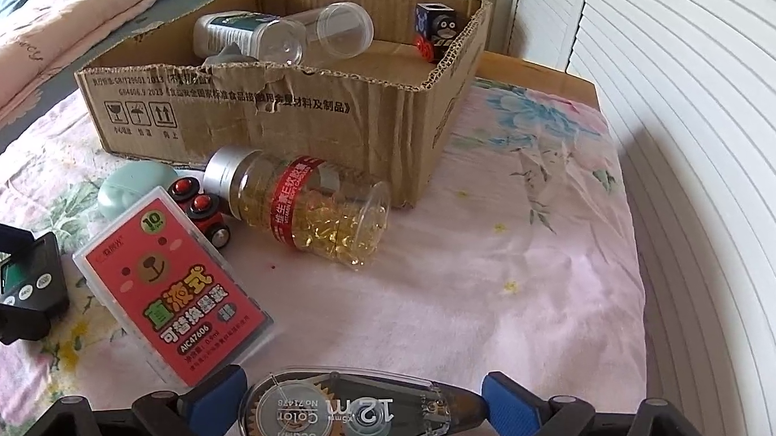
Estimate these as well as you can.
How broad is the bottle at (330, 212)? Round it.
4 centimeters
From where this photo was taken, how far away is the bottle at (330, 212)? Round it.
19 centimeters
